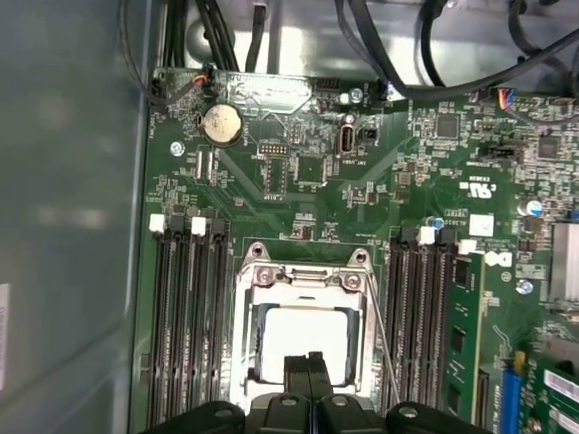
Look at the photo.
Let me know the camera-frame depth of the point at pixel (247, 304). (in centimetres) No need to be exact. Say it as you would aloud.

twenty-one centimetres

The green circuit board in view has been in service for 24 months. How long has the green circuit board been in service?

24 months

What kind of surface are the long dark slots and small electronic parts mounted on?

A green circuit board

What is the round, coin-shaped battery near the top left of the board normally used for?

Keeping the clock and settings powered

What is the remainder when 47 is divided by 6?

The remainder is 5, because 6 times 7 is 42 and 47 minus 42 is 5.

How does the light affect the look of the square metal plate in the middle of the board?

It is so bright that the plate looks washed out and almost plain white.

